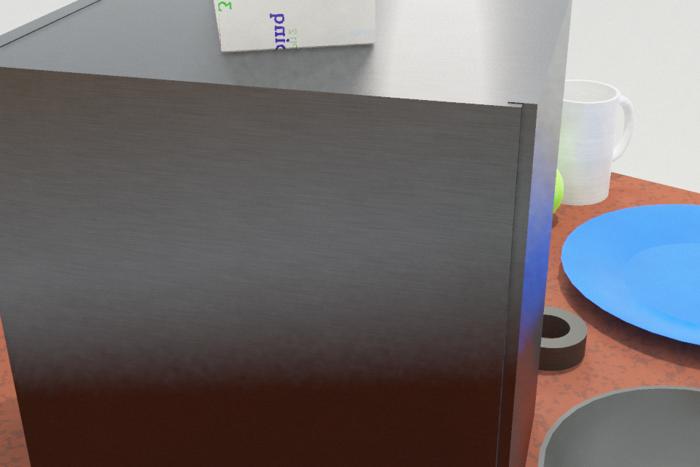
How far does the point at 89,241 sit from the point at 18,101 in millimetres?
66

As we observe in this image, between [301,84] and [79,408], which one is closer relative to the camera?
[301,84]

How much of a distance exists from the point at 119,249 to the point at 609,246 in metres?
0.511

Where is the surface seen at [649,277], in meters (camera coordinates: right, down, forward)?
(0.242, 0.036, 0.784)

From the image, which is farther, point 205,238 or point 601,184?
point 601,184

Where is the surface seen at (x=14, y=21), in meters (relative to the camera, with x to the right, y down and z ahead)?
(-1.383, -0.874, 4.001)

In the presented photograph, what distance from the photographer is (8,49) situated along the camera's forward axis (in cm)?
41.8

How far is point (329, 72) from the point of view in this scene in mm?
384

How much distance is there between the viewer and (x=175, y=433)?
0.460 m

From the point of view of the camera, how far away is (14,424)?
2.065ft

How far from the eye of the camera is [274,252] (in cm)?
40.0

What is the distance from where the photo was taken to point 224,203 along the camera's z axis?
39.6cm

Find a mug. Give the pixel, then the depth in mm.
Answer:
(590, 139), 888 mm

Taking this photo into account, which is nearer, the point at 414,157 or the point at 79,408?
the point at 414,157

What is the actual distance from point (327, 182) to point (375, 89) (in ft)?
0.136

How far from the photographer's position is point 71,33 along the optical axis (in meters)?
0.442

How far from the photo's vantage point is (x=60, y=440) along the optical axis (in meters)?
0.483

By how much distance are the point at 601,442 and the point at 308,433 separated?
215 mm
